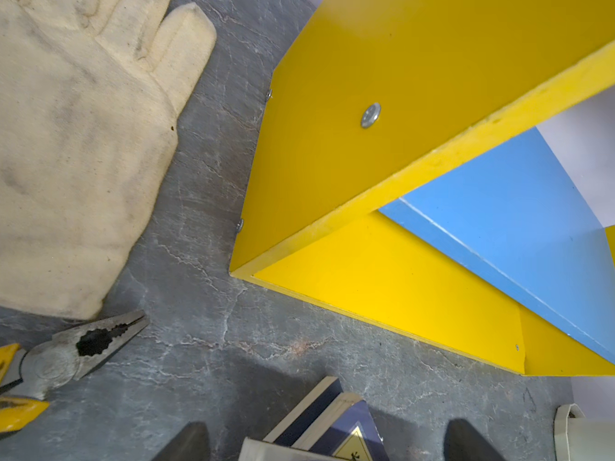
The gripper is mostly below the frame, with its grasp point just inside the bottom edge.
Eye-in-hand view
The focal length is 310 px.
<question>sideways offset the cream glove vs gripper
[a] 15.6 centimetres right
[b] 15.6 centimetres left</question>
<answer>b</answer>
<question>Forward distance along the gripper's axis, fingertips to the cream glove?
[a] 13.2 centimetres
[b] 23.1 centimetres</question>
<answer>a</answer>
